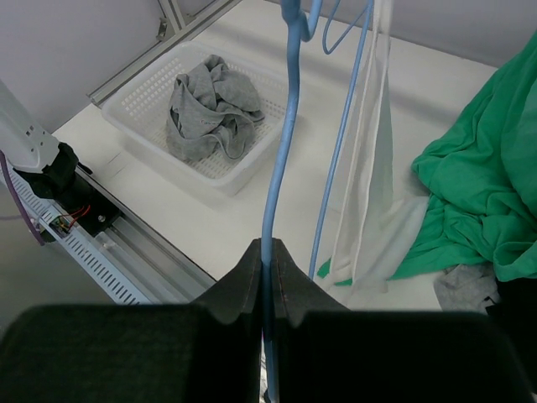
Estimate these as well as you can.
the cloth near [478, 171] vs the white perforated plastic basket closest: The cloth.
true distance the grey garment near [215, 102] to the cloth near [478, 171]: 462mm.
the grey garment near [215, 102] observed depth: 618mm.
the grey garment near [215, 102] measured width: 179mm.
